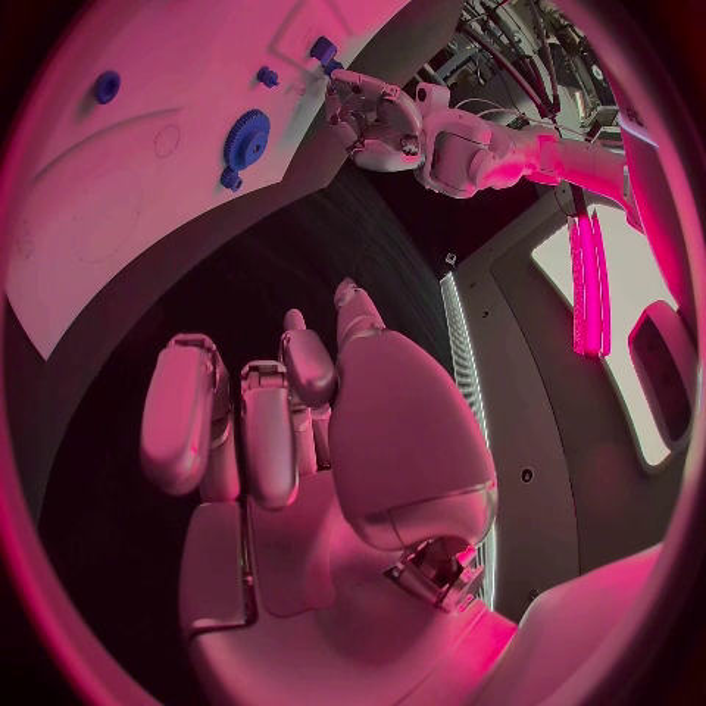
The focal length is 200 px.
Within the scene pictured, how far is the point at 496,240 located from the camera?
89.71 inches

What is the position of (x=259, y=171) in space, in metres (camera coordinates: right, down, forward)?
(-0.131, -0.215, 0.228)

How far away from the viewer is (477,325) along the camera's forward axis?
2033mm

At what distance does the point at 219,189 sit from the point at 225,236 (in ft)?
0.385

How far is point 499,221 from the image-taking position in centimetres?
220.8

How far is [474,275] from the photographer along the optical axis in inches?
94.51

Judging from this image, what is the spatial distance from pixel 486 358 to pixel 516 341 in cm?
35.3

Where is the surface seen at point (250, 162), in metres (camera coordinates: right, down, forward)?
(-0.110, -0.172, 0.168)

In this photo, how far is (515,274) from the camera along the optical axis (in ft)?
5.927

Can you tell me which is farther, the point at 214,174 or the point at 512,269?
the point at 512,269

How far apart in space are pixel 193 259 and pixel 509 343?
2.293 metres

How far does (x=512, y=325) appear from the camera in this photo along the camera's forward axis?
1.630m

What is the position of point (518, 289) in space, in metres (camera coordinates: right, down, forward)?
(1.934, -0.579, 1.706)

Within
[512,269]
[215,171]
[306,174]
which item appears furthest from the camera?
[512,269]

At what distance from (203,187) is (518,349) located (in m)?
2.237

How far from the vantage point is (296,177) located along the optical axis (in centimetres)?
37.3

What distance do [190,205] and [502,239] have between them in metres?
3.389

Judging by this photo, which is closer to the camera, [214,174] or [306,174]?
[214,174]

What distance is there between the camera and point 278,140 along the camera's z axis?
0.684 ft

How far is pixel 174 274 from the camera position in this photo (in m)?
0.202

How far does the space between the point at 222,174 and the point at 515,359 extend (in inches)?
85.63

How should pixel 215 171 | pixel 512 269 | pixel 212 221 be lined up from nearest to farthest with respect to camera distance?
pixel 215 171 < pixel 212 221 < pixel 512 269
